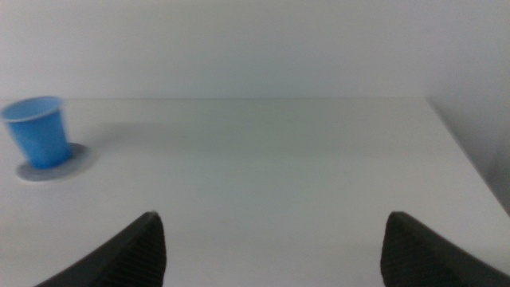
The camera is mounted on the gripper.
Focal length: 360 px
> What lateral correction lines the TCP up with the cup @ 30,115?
11.3 inches to the left
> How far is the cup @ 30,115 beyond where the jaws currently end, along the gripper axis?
Approximately 13.1 inches
